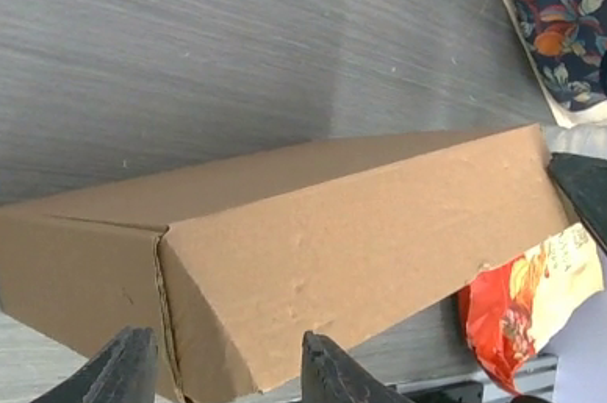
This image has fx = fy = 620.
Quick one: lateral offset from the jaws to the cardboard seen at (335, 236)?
Maybe 0.038 m to the right.
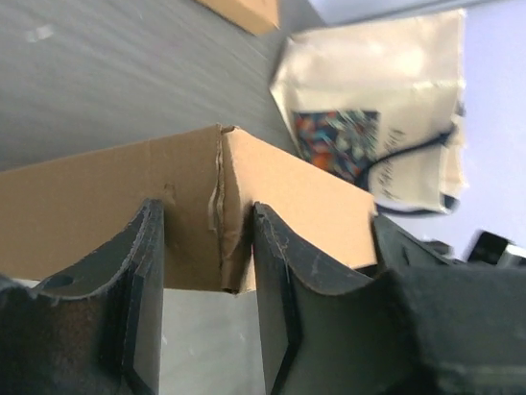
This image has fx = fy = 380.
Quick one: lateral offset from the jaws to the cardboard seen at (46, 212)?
Maybe 0.082 m to the left.
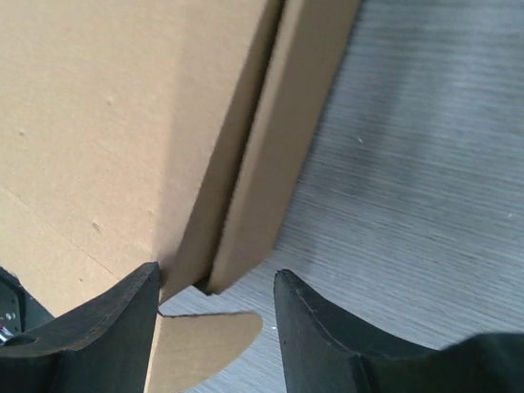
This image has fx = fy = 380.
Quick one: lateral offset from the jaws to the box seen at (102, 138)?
Maybe 0.049 m to the left.
